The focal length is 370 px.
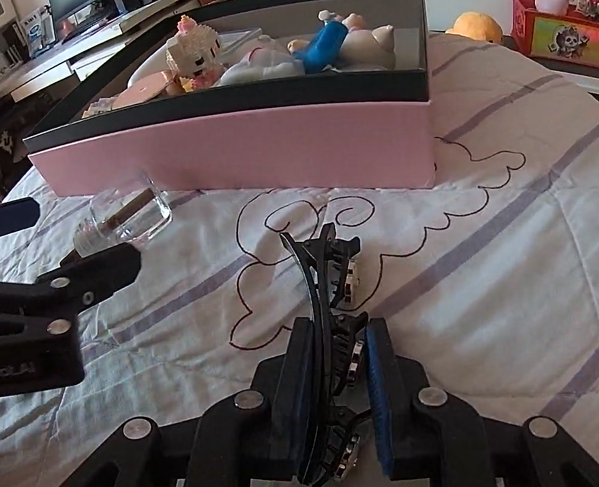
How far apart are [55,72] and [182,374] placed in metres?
1.39

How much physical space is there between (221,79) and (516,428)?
0.657 feet

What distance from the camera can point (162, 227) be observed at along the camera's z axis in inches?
7.35

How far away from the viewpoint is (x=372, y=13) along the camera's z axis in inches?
11.57

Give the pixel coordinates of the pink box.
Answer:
(237, 154)

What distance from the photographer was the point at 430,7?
1013 millimetres

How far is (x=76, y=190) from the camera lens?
237 millimetres

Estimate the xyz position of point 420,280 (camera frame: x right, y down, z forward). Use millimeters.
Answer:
(44, 14, 129)

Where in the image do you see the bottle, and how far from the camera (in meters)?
[124, 219], 0.184 meters

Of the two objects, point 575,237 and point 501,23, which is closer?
point 575,237

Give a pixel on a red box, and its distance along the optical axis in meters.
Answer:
[564, 32], 0.731 meters

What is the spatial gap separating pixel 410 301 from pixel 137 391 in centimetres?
11.1

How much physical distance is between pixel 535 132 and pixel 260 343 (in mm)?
177

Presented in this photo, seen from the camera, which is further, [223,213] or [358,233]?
[223,213]

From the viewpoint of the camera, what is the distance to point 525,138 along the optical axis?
6.44 inches

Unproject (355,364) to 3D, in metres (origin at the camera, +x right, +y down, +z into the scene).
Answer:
(0.016, 0.037, 0.105)

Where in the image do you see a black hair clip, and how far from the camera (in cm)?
(323, 272), 12.6 cm

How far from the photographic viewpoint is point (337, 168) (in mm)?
166

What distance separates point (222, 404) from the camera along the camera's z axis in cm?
7.5

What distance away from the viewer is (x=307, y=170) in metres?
0.17

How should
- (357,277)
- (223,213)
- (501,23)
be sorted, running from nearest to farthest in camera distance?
(357,277) → (223,213) → (501,23)
